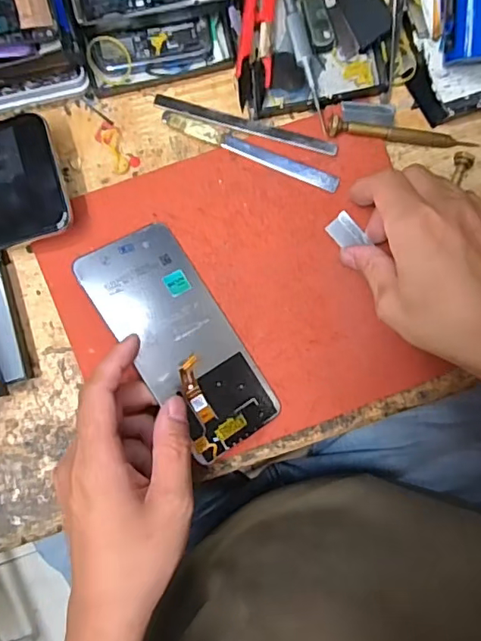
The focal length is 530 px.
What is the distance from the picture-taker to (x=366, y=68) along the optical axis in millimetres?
381

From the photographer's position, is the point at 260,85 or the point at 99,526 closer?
the point at 99,526

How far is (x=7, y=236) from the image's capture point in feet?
1.140

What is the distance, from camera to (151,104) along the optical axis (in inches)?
15.07

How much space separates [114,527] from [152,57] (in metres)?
0.305

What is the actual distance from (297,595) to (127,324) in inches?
8.40

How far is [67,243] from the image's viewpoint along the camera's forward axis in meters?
0.370

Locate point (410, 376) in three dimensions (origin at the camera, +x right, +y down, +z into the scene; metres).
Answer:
(0.123, 0.041, 0.375)

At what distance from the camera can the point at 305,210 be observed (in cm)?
37.6

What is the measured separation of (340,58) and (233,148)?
0.320ft

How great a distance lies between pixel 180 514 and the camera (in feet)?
0.959

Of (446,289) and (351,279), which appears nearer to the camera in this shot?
(446,289)

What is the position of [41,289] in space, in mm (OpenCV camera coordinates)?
(-138, -20, 373)

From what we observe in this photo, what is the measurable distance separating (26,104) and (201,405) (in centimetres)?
23.4

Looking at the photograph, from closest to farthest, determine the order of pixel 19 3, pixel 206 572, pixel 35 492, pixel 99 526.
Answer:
pixel 99 526 → pixel 19 3 → pixel 35 492 → pixel 206 572

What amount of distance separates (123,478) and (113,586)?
0.059 metres

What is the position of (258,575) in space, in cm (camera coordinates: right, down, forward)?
(1.4, 19.3, 38.0)

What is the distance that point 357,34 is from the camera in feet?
1.240

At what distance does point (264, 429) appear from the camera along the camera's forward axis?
0.367 meters

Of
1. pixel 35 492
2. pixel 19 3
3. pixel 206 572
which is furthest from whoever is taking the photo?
pixel 206 572

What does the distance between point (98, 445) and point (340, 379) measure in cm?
17.5

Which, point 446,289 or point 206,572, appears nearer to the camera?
point 446,289

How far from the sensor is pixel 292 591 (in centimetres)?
34.4
